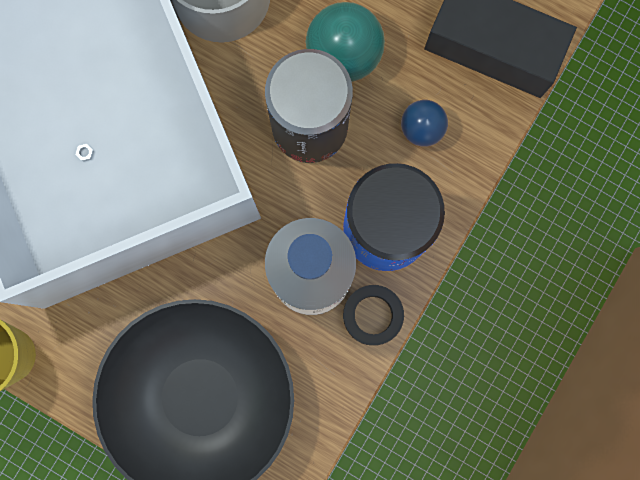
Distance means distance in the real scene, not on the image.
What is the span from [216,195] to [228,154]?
11.9cm

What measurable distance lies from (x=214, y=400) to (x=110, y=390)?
0.086 meters

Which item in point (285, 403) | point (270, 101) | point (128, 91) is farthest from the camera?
point (128, 91)

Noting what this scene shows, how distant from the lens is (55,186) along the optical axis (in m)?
0.852

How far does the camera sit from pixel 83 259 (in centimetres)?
72.8

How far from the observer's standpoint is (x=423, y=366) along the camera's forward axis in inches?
69.90

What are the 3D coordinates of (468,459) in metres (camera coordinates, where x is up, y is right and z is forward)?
(-0.390, 0.264, 1.758)

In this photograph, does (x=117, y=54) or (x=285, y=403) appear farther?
(x=117, y=54)

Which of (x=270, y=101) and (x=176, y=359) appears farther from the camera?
(x=176, y=359)

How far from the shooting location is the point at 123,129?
858mm

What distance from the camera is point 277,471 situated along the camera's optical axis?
82.9 cm

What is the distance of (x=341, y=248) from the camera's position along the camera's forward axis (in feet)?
2.306

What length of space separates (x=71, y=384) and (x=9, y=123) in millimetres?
232

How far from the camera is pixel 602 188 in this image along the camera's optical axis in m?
1.812

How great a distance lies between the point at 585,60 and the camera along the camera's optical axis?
1.838 metres

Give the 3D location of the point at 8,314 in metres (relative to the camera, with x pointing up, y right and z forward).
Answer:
(-0.063, -0.265, 0.843)

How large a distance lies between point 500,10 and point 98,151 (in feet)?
1.185
